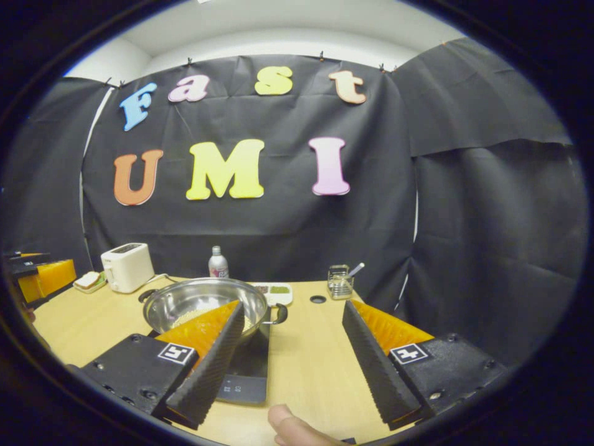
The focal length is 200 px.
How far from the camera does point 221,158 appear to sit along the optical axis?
2.610 ft

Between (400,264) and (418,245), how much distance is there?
148 millimetres

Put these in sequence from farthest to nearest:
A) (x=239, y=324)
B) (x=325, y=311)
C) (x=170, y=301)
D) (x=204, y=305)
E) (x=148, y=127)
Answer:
(x=148, y=127) → (x=325, y=311) → (x=204, y=305) → (x=170, y=301) → (x=239, y=324)

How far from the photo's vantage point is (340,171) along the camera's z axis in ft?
2.690

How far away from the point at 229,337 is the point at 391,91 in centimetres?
128.4

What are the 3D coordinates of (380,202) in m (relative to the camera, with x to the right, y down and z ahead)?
(0.378, -0.108, 0.840)

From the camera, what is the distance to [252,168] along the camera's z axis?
821 millimetres

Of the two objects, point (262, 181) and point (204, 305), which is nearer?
point (204, 305)

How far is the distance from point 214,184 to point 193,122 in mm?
394

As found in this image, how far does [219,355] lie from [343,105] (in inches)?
41.78

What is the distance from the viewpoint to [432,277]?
0.683 metres

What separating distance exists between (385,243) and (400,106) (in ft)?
2.726

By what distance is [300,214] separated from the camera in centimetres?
84.2

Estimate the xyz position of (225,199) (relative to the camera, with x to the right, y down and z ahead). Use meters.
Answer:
(-0.311, -0.119, 0.821)

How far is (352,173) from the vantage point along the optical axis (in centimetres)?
82.5

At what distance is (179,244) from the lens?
2.680 ft

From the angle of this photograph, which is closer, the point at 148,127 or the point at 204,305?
the point at 204,305

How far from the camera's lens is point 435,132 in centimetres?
60.0

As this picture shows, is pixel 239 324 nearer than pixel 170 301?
Yes

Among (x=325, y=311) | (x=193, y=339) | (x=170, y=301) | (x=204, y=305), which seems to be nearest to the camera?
(x=193, y=339)

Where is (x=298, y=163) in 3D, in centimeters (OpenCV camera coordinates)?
(0.8, -28.9, 82.1)

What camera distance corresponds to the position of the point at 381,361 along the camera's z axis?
6.3 cm

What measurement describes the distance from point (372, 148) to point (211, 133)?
0.748 meters
